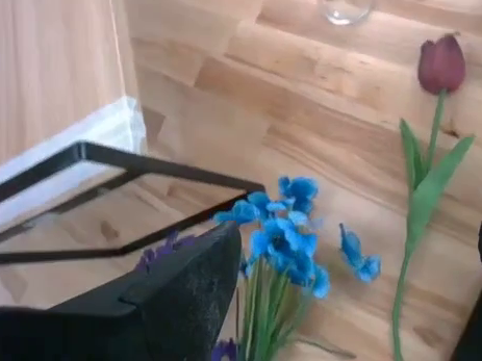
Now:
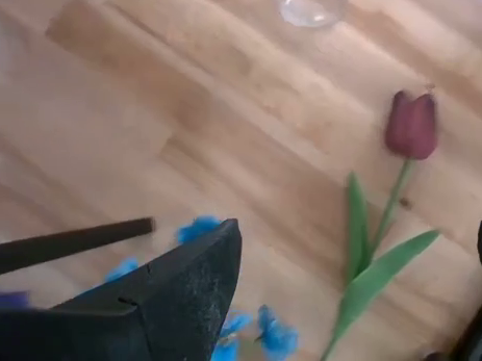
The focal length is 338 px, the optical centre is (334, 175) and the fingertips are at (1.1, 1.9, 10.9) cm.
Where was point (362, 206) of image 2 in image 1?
[414, 143]
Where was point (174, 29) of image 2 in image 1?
[261, 56]
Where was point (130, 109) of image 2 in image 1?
[242, 117]
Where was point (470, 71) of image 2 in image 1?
out of view
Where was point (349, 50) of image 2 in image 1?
[384, 29]
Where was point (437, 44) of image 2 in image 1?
out of view
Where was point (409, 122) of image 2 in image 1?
[433, 60]
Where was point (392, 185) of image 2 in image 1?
[433, 118]
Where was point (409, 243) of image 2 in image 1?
[449, 155]
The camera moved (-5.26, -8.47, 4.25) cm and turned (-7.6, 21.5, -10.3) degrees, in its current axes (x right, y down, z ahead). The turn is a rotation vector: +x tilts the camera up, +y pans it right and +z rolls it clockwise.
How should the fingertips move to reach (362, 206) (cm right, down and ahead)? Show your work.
In image 1: (414, 143)
Lens distortion: small
With the camera's turn undone = (414, 143) rotated by (7.6, -21.5, 10.3) degrees = (295, 101)
Disparity in y = 101 - 206 = -105 px
Pixels from centre = 101 - 175 = -74 px
Depth = (focal length * move down - pixels from centre * move ahead) / disparity = (338 * (-8.47) - (-74) * 4.25) / (-105) = (-2862.86 - (-314.5)) / (-105) = -2548.36 / (-105) = 24.3 cm
Right of the camera = (x - centre x) * depth / focal length = (362 - 334) * 24.3 / 338 = 2.0 cm
Down from the camera = (y - centre y) * depth / focal length = (206 - 175) * 24.3 / 338 = 2.2 cm
Offset = (right, down, depth) - fingertips = (2.0, 2.2, 24.3) - (1.1, 1.9, 10.9) = (0.9, 0.3, 13.4) cm
Between the fingers? no
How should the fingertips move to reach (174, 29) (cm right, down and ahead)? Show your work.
In image 1: (261, 56)
Lens distortion: small
With the camera's turn undone = (261, 56) rotated by (7.6, -21.5, 10.3) degrees = (133, -50)
Disparity in y = -50 - 29 = -79 px
Pixels from centre = -50 - 175 = -225 px
Depth = (focal length * move down - pixels from centre * move ahead) / disparity = (338 * (-8.47) - (-225) * 4.25) / (-79) = (-2862.86 - (-956.25)) / (-79) = -1906.61 / (-79) = 24.1 cm
Right of the camera ≈ -11.6 cm
Down from the camera ≈ -10.5 cm
Offset = (right, down, depth) - fingertips = (-11.6, -10.5, 24.1) - (1.1, 1.9, 10.9) = (-12.7, -12.4, 13.2) cm
Between the fingers? no
